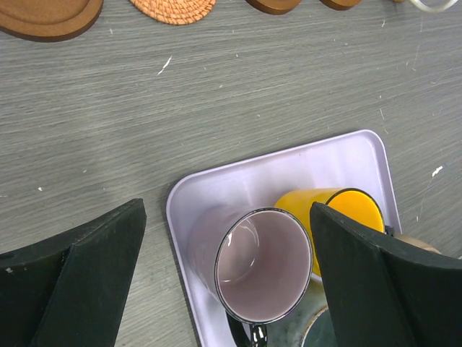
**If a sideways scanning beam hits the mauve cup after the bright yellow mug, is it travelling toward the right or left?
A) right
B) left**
B) left

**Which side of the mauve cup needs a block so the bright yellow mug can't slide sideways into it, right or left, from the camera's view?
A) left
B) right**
B) right

